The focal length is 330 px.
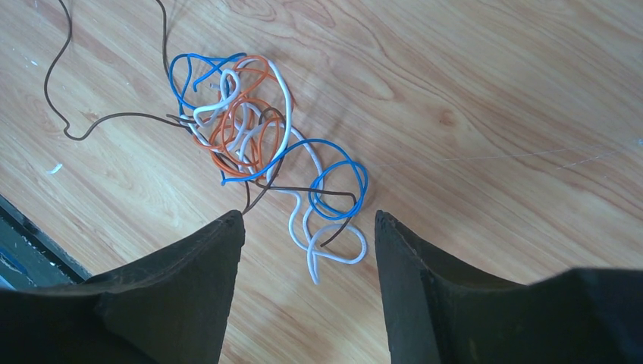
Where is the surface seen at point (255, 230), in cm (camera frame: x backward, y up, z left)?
(-25.6, -4.0, 5.0)

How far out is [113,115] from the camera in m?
0.274

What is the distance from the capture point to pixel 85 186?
32.7 cm

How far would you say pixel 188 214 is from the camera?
28.0 centimetres

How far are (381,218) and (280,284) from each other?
16.2cm

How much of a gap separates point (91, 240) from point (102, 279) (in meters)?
0.351

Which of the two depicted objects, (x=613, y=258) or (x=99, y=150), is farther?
(x=99, y=150)

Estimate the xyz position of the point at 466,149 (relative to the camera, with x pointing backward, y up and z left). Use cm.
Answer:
(-17.5, 1.6, -8.0)

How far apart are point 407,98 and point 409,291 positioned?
121 millimetres

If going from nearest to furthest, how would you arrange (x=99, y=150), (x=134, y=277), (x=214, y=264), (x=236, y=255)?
(x=134, y=277) → (x=214, y=264) → (x=236, y=255) → (x=99, y=150)

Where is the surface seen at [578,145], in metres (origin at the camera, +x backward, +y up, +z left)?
(-0.155, 0.016, -0.125)

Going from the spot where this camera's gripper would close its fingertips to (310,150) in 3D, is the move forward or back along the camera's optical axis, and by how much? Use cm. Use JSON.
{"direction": "forward", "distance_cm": 5.9}

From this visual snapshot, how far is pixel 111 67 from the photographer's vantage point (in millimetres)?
257

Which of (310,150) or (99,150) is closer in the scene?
(310,150)

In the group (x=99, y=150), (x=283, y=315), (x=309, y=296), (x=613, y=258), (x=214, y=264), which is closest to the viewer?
(x=214, y=264)

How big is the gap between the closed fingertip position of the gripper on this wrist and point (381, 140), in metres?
0.073

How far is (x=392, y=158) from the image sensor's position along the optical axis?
0.193m

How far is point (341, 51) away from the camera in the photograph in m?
0.183

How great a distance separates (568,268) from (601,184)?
0.053m

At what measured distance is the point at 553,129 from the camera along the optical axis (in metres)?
0.157

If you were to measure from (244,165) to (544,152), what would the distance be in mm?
162

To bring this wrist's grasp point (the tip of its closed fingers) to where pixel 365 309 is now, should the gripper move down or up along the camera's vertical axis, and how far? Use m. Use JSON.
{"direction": "down", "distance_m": 0.078}

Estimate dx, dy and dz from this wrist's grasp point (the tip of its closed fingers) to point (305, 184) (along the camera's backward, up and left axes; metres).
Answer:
(-0.074, 0.015, 0.003)

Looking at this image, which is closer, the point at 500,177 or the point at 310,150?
the point at 500,177

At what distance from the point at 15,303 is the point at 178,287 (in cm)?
4.1

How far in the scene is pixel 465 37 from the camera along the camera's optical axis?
0.158m

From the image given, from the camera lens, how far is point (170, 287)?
0.078 meters
